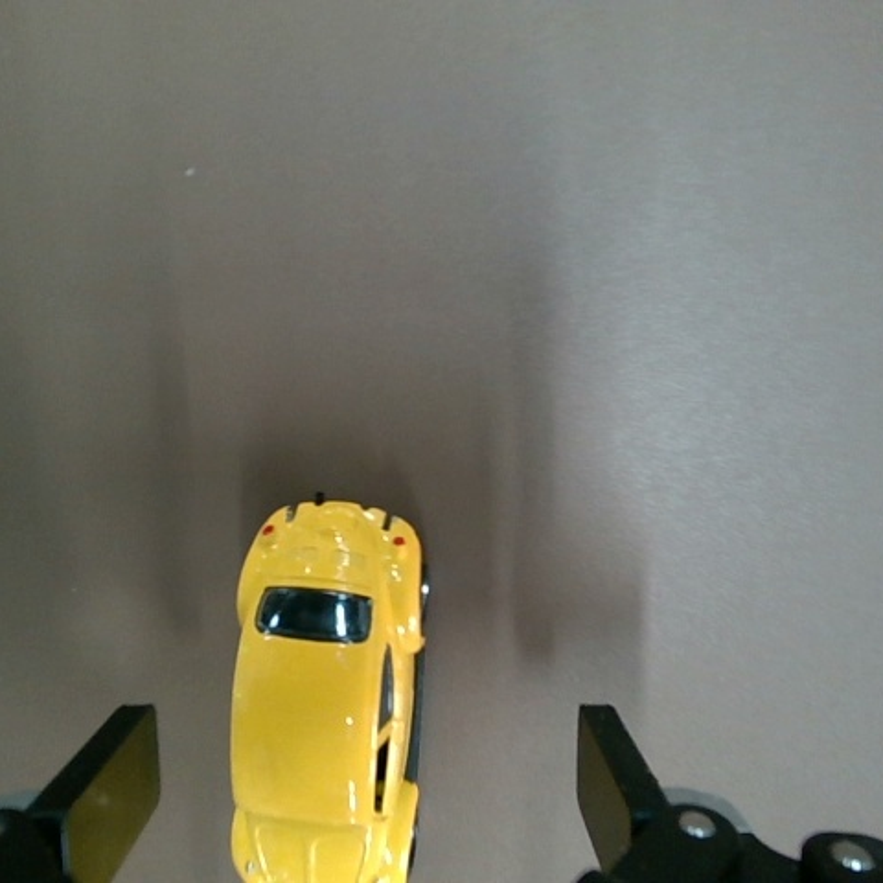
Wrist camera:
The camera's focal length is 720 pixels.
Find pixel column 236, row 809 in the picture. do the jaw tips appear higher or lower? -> In the picture, the jaw tips appear higher than pixel column 236, row 809.
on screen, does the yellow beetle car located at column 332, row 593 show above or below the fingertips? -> In the picture, the yellow beetle car located at column 332, row 593 is above the fingertips.
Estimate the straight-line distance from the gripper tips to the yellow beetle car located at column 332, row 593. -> Estimated at 3.2 centimeters.
